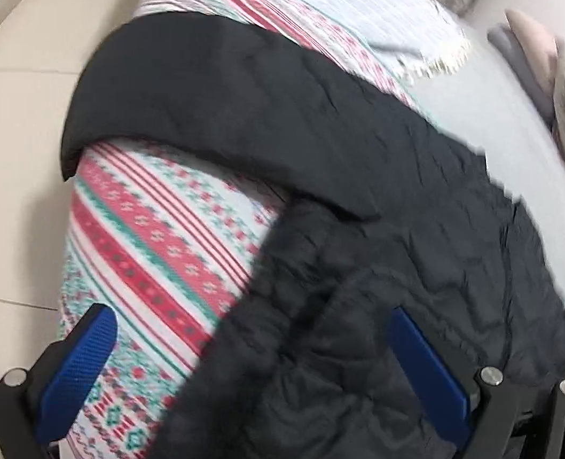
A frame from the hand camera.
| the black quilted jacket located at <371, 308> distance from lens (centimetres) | 18 |
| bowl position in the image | Not in the image |
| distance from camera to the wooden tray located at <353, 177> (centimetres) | No wooden tray visible |
